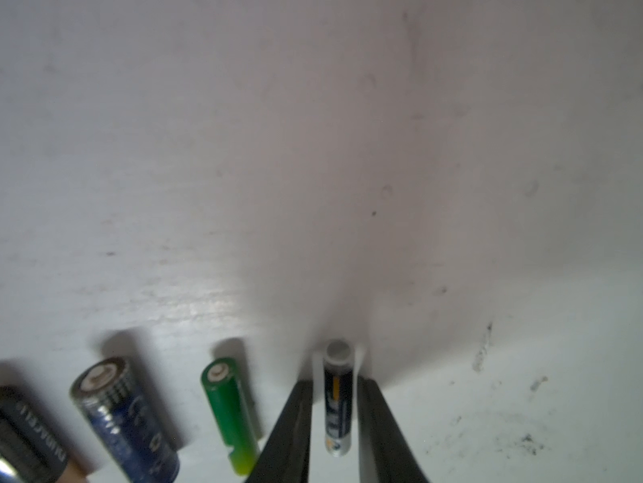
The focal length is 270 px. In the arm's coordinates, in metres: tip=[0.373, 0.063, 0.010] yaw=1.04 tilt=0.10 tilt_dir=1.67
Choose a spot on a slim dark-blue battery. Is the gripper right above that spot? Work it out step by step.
Slim dark-blue battery: pixel (337, 401)
Where the gripper would land: (332, 394)
Error right in the image ≈ 0.000 m
Error up in the image ≈ 0.007 m, after correcting for the viewing angle (in raw pixels, the point is below the landing spot)
Image right, in the arm's axes = (cos(yaw), sin(yaw)) = (cos(1.04), sin(1.04)) = (0.506, 0.862)
Image up, in the arm's axes = (-sin(yaw), cos(yaw)) = (-0.862, 0.506)
Move = error right * image right + error up * image up = 0.000 * (0.506, 0.862) + 0.007 * (-0.862, 0.506) = (-0.006, 0.004) m
Target = tip + move = (0.373, 0.063) + (-0.006, 0.004) = (0.367, 0.067) m
Distance to move = sqrt((-0.006)^2 + 0.004^2) = 0.007 m
Lined up (within 0.02 m)? 0.007 < 0.02, so yes
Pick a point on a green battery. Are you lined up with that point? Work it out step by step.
Green battery: pixel (231, 417)
Where the gripper would land: (332, 394)
Error right in the image ≈ -0.032 m
Error up in the image ≈ 0.005 m, after correcting for the viewing angle (in raw pixels, the point is below the landing spot)
Image right, in the arm's axes = (cos(yaw), sin(yaw)) = (cos(1.04), sin(1.04)) = (0.506, 0.862)
Image up, in the arm's axes = (-sin(yaw), cos(yaw)) = (-0.862, 0.506)
Move = error right * image right + error up * image up = -0.032 * (0.506, 0.862) + 0.005 * (-0.862, 0.506) = (-0.021, -0.025) m
Target = tip + move = (0.373, 0.063) + (-0.021, -0.025) = (0.352, 0.038) m
Distance to move = sqrt((-0.021)^2 + (-0.025)^2) = 0.033 m
Lined up (within 0.02 m)? 0.033 >= 0.02, so no
